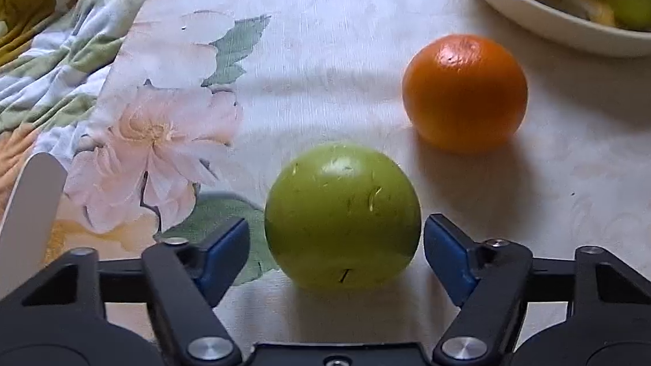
Prompt: Assuming the camera doesn't move, which way should the tangerine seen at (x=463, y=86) be pushed sideways so it sits in the horizontal centre of the image?
Response: left

Prompt: Moving the small green fruit seen at (x=341, y=209) toward the tangerine: is that a move to the left or to the right in this view?
Response: right

Prompt: In the robot's view, is the small green fruit seen at (x=341, y=209) wider than 3 centimetres? (yes/no)
Response: yes

Prompt: In the image, to move the tangerine to the small green fruit seen at (x=341, y=209), is the direction down or up?
Response: down

